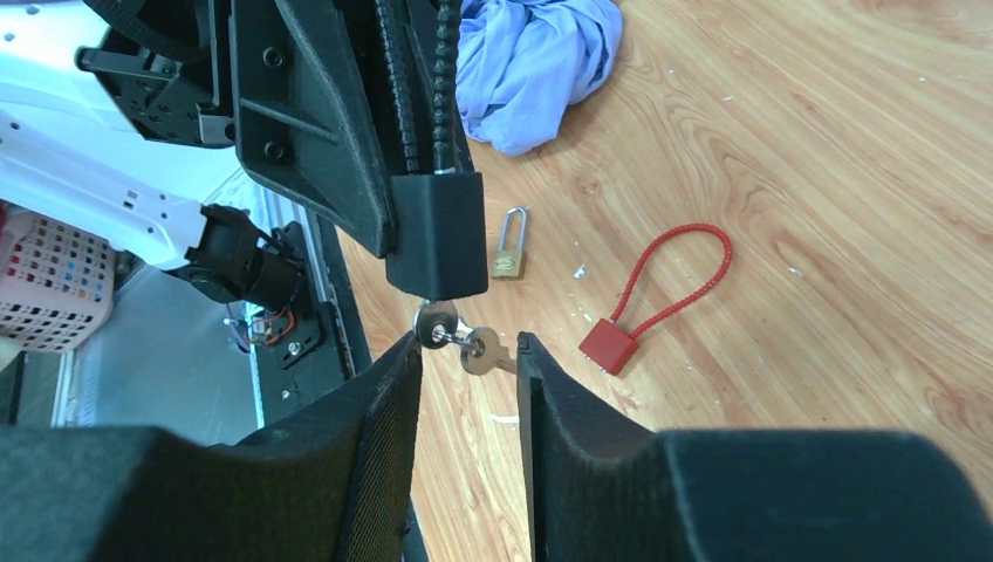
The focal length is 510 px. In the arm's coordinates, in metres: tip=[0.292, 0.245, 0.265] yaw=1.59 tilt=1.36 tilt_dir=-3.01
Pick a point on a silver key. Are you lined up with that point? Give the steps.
Silver key: pixel (484, 354)
Going straight down, the gripper lands at: (471, 344)
Offset right in the picture ≈ 0.005 m
Offset up in the picture ≈ -0.004 m
Picture right, in the arm's axes = (cos(yaw), sin(yaw)) = (cos(1.59), sin(1.59)) = (-0.019, 1.000)
Picture up, in the arm's axes = (-sin(yaw), cos(yaw)) = (-1.000, -0.019)
Move = offset right × picture right + offset up × picture up = 0.005 × (-0.019, 1.000) + (-0.004) × (-1.000, -0.019) = (0.004, 0.005) m
Target = tip + move = (0.292, 0.245) + (0.004, 0.005) = (0.296, 0.250) m
Distance to move = √(0.004² + 0.005²) = 0.006 m
Lined up (within 0.02 m)? 0.006 < 0.02, so yes
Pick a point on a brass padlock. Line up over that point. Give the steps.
Brass padlock: pixel (508, 260)
Going straight down, the gripper lands at: (471, 344)
Offset right in the picture ≈ -0.106 m (measured in the arm's xy plane; from this camera angle, the point appears right of the landing spot)
Offset up in the picture ≈ 0.170 m
Picture right, in the arm's axes = (cos(yaw), sin(yaw)) = (cos(1.59), sin(1.59)) = (-0.019, 1.000)
Picture up, in the arm's axes = (-sin(yaw), cos(yaw)) = (-1.000, -0.019)
Move = offset right × picture right + offset up × picture up = -0.106 × (-0.019, 1.000) + 0.170 × (-1.000, -0.019) = (-0.168, -0.109) m
Target = tip + move = (0.292, 0.245) + (-0.168, -0.109) = (0.124, 0.136) m
Distance to move = √((-0.168)² + (-0.109)²) = 0.200 m
Lined up to begin with (within 0.02 m)? 0.200 ≥ 0.02, so no
